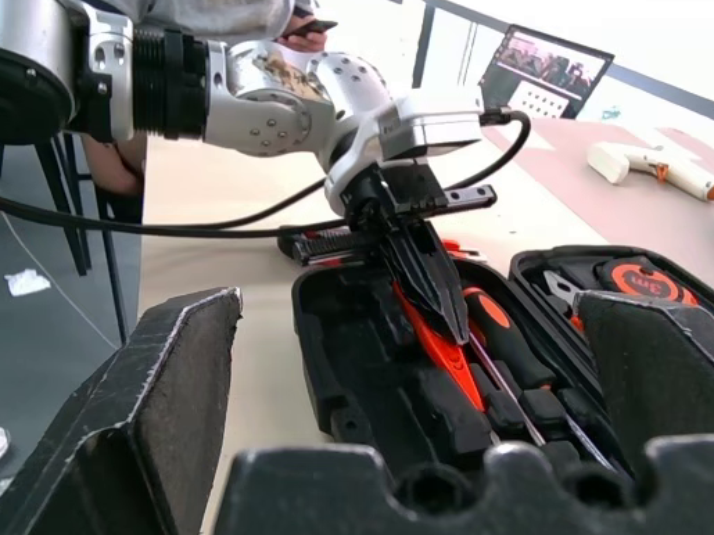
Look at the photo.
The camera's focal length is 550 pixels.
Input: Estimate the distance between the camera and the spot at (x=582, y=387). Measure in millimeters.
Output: That's 276 mm.
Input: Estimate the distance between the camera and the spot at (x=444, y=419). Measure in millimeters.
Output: That's 251 mm.
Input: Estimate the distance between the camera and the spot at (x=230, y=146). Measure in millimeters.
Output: That's 330 mm.
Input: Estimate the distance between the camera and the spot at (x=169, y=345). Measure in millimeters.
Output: That's 69 mm.
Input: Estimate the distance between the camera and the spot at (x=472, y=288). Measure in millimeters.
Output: That's 335 mm.
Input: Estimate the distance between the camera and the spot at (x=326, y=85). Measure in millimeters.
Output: That's 329 mm.
